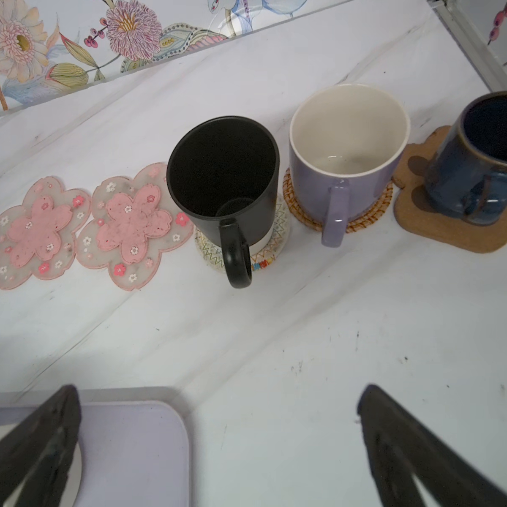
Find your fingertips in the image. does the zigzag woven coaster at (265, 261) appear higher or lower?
higher

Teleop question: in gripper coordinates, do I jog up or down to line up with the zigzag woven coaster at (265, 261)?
down

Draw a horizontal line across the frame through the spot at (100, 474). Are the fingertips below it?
no

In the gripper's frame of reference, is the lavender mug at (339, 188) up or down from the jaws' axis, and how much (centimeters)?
up: 2.4cm

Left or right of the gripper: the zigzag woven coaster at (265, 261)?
right

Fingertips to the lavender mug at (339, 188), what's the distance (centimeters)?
about 17.3cm

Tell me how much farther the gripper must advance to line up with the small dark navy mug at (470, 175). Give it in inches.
about 5.5in

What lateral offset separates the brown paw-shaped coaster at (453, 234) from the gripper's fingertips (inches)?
right: 8.5in

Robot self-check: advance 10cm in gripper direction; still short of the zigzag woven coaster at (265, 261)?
yes

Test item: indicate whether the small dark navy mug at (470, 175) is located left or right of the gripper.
right

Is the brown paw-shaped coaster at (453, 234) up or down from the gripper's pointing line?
down

